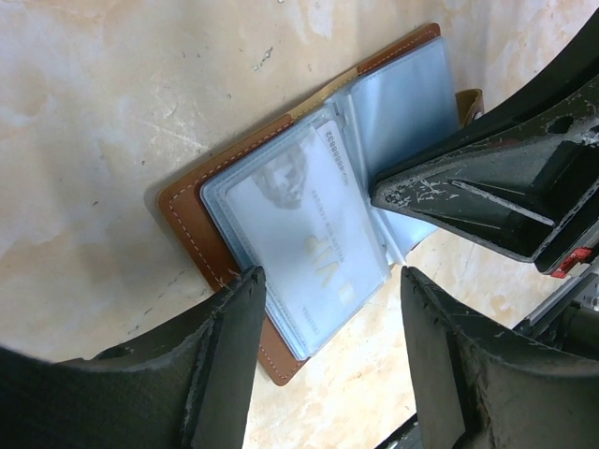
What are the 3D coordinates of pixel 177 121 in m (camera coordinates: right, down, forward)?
(-0.039, -0.033, 0.133)

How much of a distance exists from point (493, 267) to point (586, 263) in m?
0.140

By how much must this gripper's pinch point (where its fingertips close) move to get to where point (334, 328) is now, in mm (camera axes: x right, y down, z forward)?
(5, 29, 39)

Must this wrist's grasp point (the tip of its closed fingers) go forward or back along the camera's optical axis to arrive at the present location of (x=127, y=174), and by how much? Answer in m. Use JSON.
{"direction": "back", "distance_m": 0.021}

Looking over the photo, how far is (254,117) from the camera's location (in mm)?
149

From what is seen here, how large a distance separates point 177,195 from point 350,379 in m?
0.144

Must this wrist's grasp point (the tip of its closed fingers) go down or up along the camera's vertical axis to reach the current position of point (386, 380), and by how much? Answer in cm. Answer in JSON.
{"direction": "down", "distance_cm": 7.5}

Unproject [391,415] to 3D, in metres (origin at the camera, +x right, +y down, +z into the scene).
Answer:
(0.060, 0.123, 0.255)

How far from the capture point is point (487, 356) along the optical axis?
6.7 centimetres

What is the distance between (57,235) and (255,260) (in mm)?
63

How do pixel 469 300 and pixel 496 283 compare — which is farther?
pixel 496 283

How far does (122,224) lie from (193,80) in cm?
5.1

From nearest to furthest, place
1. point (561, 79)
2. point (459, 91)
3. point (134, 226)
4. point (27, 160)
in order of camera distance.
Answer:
point (27, 160), point (134, 226), point (561, 79), point (459, 91)

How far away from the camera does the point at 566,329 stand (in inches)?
15.78

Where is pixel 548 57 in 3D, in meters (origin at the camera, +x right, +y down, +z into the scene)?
(0.184, -0.124, 0.282)

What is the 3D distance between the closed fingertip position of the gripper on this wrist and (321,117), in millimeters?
62

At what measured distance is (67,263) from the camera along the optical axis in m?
0.123

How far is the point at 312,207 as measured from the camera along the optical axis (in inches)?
6.44

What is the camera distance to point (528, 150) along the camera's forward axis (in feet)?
0.493

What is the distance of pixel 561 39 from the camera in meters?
0.289

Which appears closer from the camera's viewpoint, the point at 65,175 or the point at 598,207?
the point at 65,175

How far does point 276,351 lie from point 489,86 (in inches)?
7.90

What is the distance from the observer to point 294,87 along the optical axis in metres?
0.157

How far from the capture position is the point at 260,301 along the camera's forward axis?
0.467ft

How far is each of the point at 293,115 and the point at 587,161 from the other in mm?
119

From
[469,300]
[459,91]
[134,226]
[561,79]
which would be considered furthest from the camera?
[469,300]

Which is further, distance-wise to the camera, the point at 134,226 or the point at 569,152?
the point at 569,152
